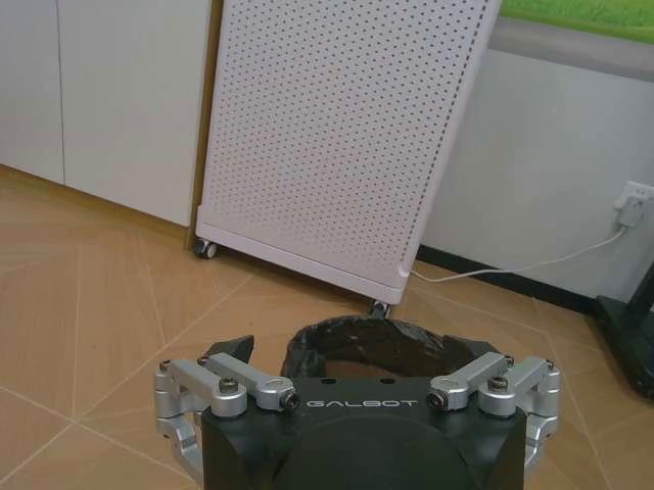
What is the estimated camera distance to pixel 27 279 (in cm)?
82.7

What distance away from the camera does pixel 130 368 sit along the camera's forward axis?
2.206ft

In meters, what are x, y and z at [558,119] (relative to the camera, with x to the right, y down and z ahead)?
(0.670, -0.382, 1.164)

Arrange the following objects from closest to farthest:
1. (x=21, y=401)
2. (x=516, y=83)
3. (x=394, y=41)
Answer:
(x=21, y=401), (x=394, y=41), (x=516, y=83)

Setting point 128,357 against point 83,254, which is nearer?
point 128,357

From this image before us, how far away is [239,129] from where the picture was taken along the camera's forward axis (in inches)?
36.70

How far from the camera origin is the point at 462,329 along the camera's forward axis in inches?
41.33

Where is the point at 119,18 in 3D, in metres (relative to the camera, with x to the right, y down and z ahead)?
(-0.484, -0.536, 0.920)

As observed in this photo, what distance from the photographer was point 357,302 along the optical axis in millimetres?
1053

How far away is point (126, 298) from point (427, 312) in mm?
739

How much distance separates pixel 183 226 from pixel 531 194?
1.043 metres

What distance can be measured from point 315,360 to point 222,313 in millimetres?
541

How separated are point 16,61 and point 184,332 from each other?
34.32 inches

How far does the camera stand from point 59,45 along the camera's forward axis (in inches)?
38.83

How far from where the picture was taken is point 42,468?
0.494 meters

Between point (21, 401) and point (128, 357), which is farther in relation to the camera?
point (128, 357)

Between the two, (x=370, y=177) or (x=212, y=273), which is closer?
(x=370, y=177)

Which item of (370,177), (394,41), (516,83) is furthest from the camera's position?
(516,83)

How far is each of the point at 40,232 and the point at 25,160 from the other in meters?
0.279

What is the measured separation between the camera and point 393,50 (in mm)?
782

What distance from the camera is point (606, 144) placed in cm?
114.8

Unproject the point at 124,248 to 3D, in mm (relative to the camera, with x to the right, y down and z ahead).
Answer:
(-525, -5, 1030)

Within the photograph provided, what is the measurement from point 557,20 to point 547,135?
30.2 centimetres
